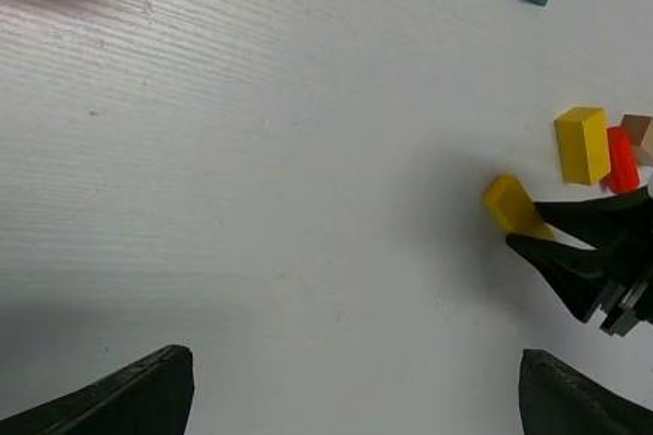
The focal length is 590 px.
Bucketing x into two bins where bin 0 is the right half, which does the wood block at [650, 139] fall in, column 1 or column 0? column 0
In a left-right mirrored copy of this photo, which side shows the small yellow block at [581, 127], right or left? left
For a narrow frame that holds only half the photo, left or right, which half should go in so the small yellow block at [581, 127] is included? right
